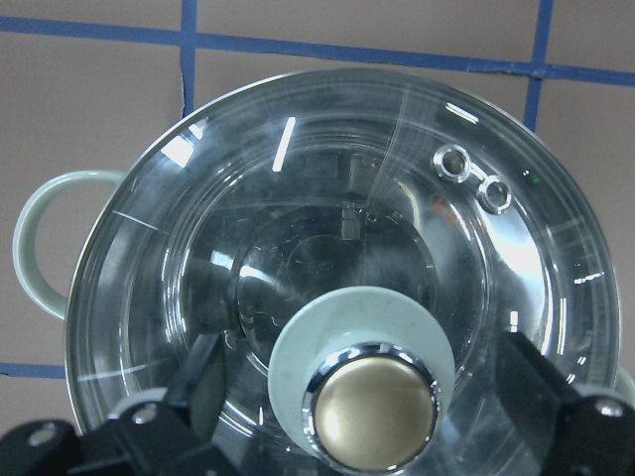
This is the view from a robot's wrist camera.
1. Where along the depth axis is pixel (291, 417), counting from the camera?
16.2 cm
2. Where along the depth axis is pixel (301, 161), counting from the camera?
19.9 cm
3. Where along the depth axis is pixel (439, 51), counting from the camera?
32.1 cm
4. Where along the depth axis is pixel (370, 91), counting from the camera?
18.9 cm
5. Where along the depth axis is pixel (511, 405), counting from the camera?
13.2 cm
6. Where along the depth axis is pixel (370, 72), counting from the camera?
18.6 cm
